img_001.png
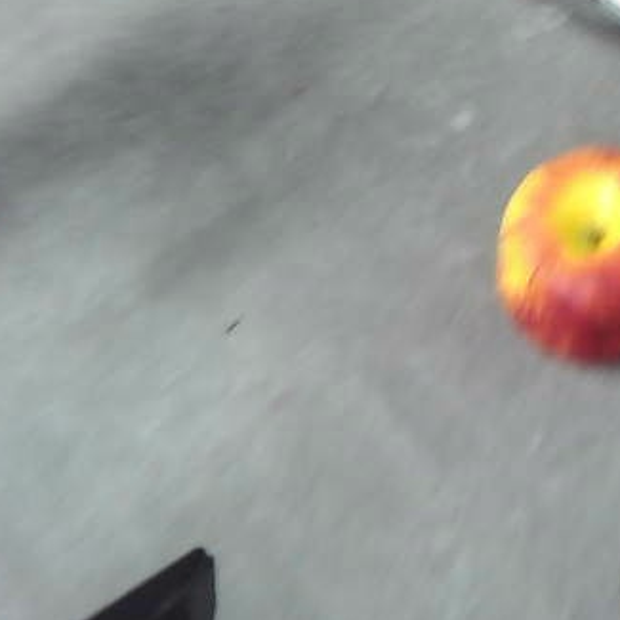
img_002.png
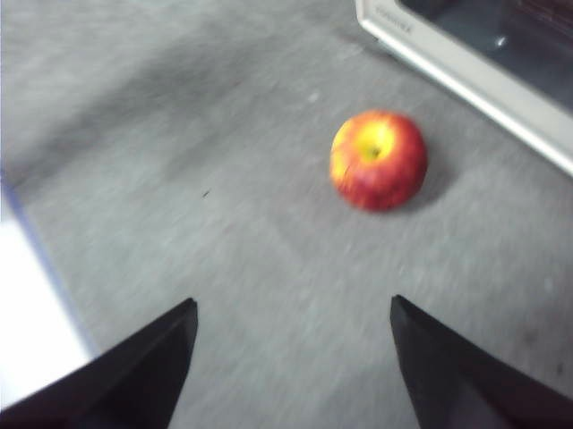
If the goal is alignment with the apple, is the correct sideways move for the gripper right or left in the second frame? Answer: Right.
